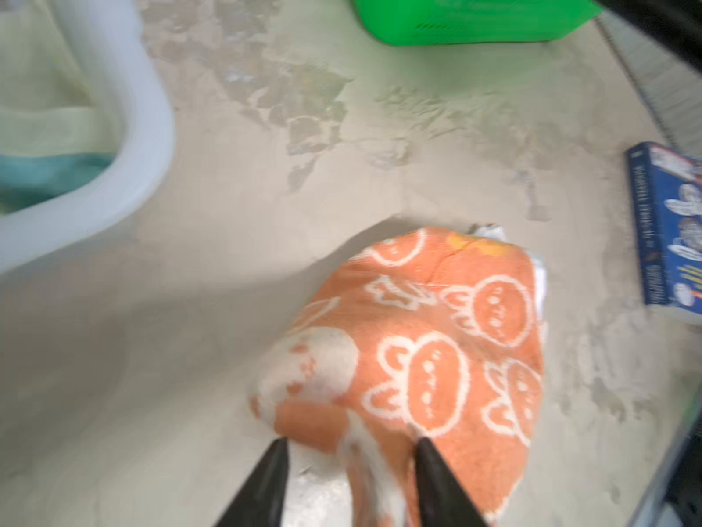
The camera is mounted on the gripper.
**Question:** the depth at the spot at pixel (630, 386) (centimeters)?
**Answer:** Approximately 29.3 centimetres

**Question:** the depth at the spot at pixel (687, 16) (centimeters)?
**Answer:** Approximately 11.5 centimetres

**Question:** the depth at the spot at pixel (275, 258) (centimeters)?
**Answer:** Approximately 20.8 centimetres

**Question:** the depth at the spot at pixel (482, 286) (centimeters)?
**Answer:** Approximately 20.3 centimetres

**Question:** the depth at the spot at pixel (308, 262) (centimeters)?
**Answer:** Approximately 21.5 centimetres

